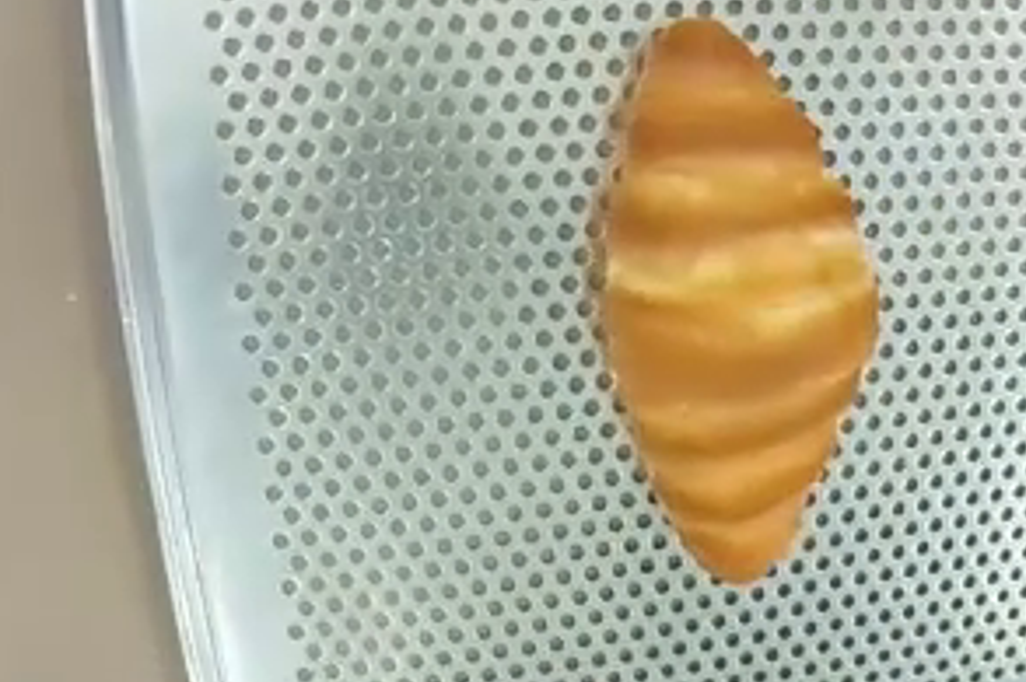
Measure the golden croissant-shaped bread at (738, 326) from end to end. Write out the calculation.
True size: about 14.2 cm
Edges: (738, 40), (738, 582)
Size in pixels = 582 - 40 = 542 px
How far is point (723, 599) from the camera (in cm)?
36.8
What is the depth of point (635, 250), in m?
0.301
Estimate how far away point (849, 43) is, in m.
0.328
